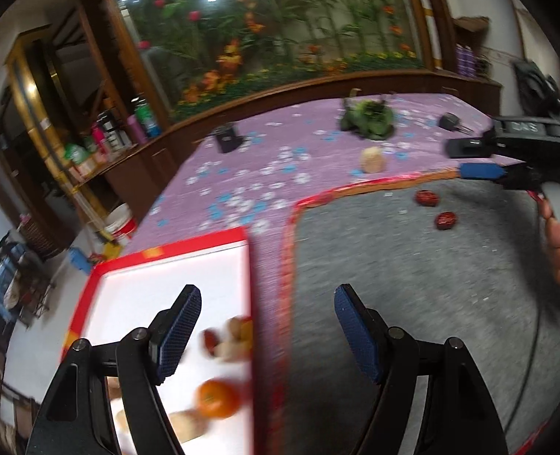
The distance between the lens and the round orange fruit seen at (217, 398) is 12 centimetres.
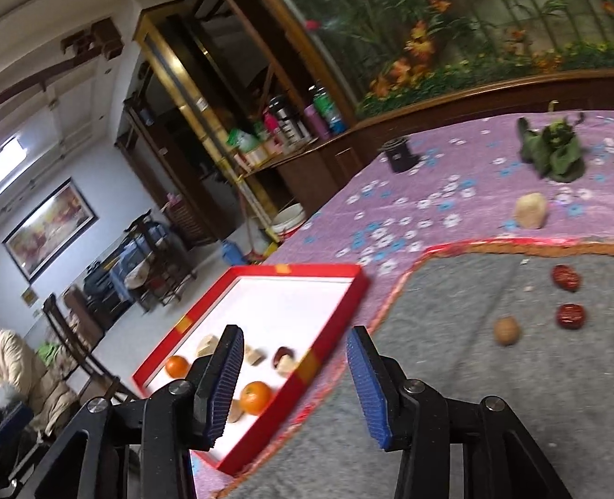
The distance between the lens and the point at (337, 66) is 137 centimetres.
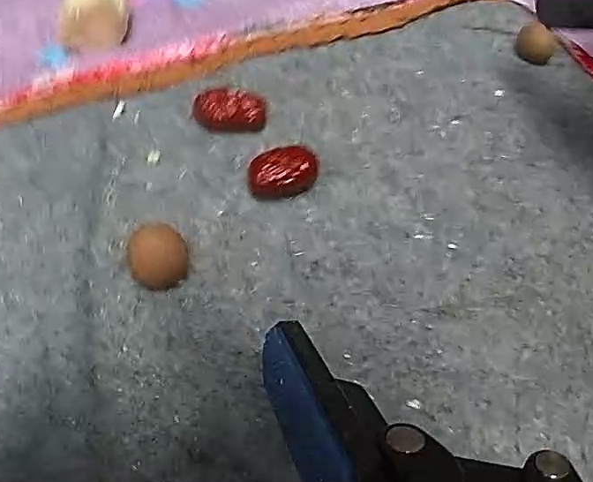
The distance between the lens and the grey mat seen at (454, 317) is 18 centimetres.
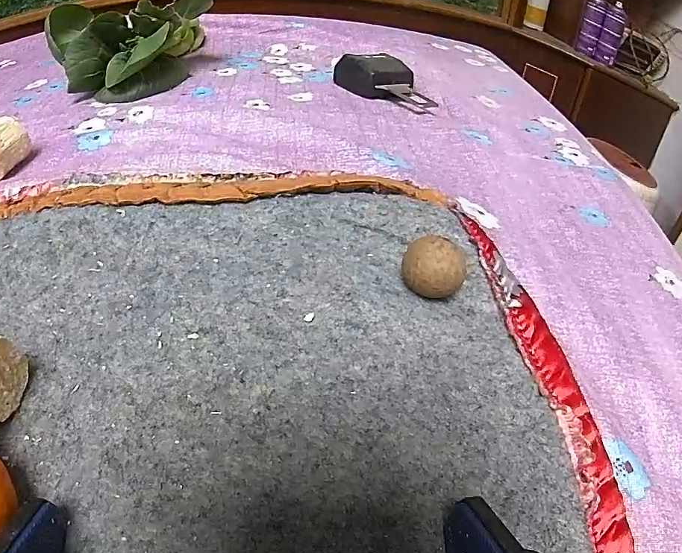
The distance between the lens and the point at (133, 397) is 12 centimetres.
